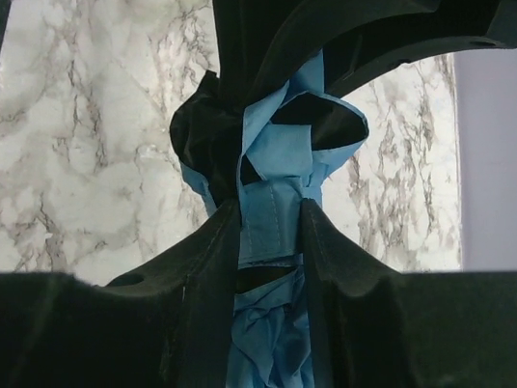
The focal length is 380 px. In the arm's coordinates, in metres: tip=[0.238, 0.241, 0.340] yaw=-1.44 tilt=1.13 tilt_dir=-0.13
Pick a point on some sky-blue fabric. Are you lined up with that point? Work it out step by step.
Sky-blue fabric: pixel (270, 346)
Going straight down, the gripper lands at: (271, 208)
Gap right in the picture ≈ -0.005 m
Gap up in the picture ≈ -0.048 m
Picture right, in the arm's axes = (cos(yaw), sin(yaw)) = (cos(-1.44), sin(-1.44)) = (0.130, -0.991)
Picture up, in the arm's axes = (-sin(yaw), cos(yaw)) = (0.991, 0.130)
Move = gap right × picture right + gap up × picture up = -0.005 × (0.130, -0.991) + (-0.048) × (0.991, 0.130) = (-0.048, -0.001) m
New position = tip + move = (0.238, 0.241) + (-0.048, -0.001) = (0.190, 0.240) m
Distance to move = √((-0.048)² + (-0.001)²) = 0.048 m
Lined up (within 0.02 m)? 0.048 ≥ 0.02, so no
